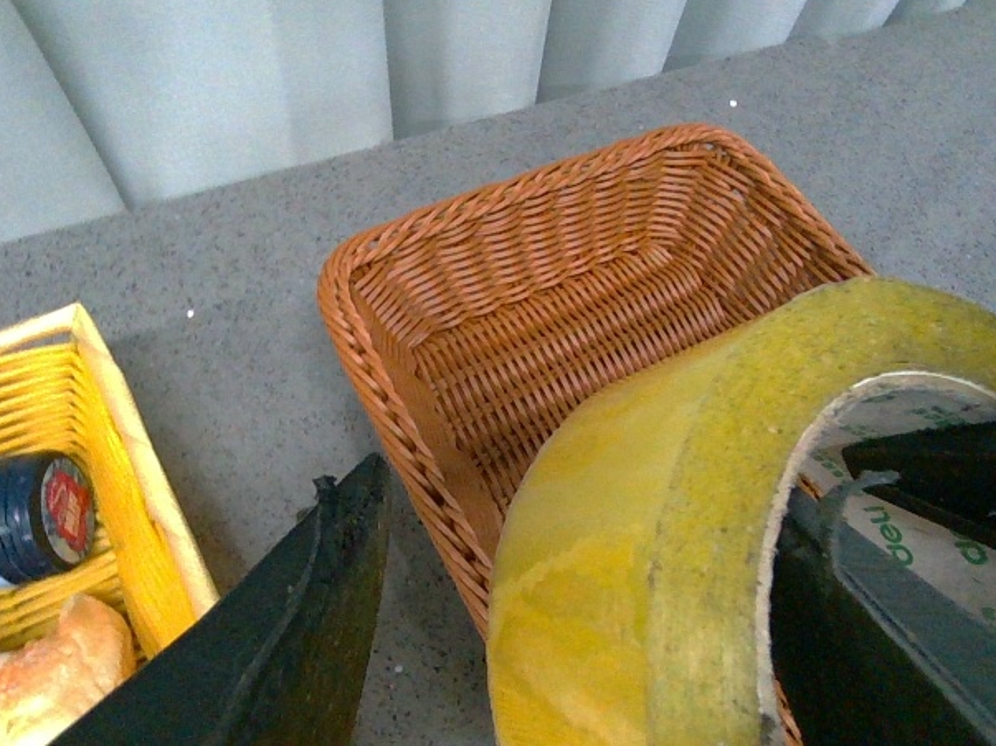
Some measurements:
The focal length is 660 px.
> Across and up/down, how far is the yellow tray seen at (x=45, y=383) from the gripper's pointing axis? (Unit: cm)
left: 19.2 cm, down: 7.4 cm
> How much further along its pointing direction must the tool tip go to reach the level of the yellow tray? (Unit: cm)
about 14.6 cm
